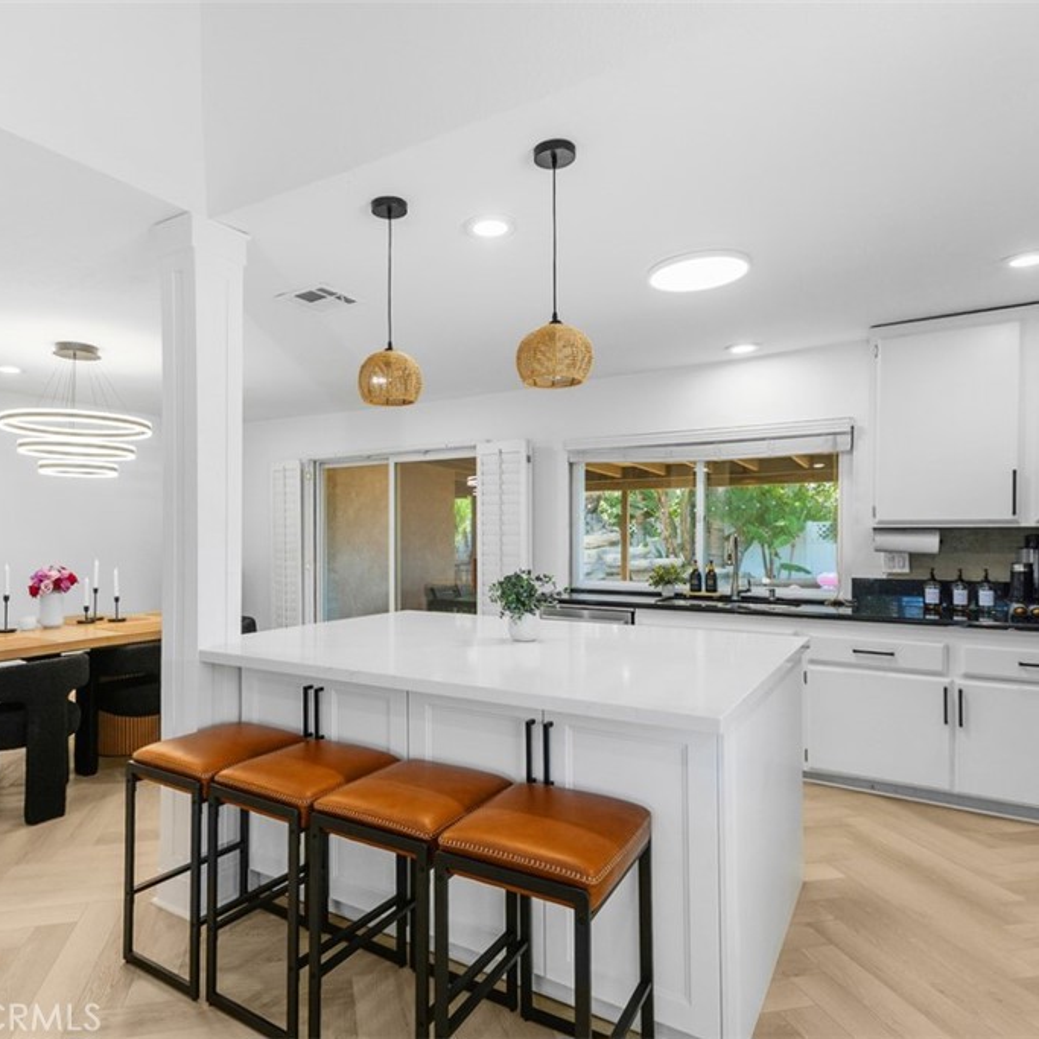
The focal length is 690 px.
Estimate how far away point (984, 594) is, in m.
3.32
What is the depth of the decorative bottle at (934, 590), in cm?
372.1
